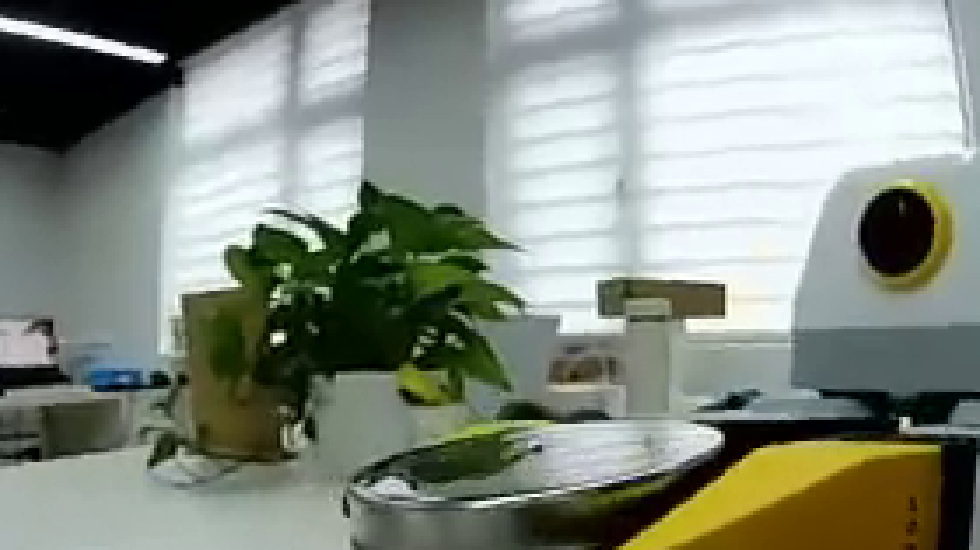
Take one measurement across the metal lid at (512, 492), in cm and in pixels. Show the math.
Real size ≈ 4.1 cm
Edge pixels: (347, 502), (686, 483)
Size in pixels = √((686 − 347)² + (502 − 483)²) = 340 px
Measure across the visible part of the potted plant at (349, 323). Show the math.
Real size ≈ 35.2 cm
Edge pixels: (252, 381), (499, 234)
Size in pixels = √((499 − 252)² + (381 − 234)²) = 287 px
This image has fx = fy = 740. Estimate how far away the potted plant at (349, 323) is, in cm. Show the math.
Distance from the camera = focal length × real size ÷ size in pixels = 740 × 35.2 ÷ 287 = 90.8 cm
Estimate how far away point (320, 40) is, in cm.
311.2
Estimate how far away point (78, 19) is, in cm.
320.0
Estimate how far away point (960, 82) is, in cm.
189.0
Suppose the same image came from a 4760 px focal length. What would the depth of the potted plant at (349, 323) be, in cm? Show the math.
Distance from the camera = focal length × real size ÷ size in pixels = 4760 × 35.2 ÷ 287 = 583.8 cm
